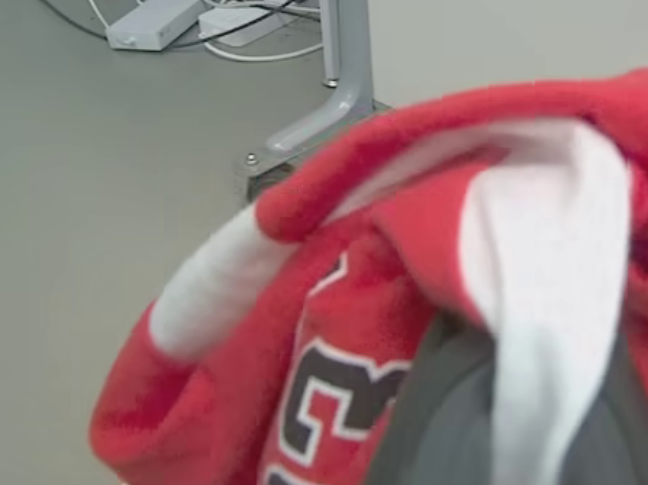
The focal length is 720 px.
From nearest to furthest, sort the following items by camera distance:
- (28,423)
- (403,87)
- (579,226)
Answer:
(579,226), (28,423), (403,87)

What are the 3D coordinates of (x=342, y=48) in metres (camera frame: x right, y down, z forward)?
(0.022, -0.238, 0.884)

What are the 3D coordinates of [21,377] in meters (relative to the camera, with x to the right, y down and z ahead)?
(-0.264, 0.120, 0.746)

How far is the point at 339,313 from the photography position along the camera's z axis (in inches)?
3.65

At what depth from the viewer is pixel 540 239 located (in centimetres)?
7.5

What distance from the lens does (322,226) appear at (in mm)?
102

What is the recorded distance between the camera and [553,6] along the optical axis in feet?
2.106

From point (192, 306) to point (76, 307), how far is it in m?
0.725

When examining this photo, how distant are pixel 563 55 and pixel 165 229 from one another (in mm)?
489

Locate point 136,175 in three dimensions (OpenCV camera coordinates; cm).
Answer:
(-22.2, -8.5, 97.2)

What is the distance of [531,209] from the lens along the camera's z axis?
7.8 cm

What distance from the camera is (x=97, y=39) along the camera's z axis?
1.270 meters

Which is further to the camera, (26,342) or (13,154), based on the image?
(13,154)

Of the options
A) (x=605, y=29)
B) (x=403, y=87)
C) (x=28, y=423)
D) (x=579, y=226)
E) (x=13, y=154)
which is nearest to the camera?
(x=579, y=226)

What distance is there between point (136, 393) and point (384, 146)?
60 mm

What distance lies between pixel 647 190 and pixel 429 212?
26 millimetres

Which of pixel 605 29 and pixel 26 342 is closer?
pixel 605 29

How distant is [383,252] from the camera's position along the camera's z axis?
0.300 ft

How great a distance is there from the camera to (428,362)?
75 mm

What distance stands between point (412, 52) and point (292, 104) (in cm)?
29.1

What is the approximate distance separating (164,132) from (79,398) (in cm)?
43.3

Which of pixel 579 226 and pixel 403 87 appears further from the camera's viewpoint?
pixel 403 87

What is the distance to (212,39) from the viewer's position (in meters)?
1.242
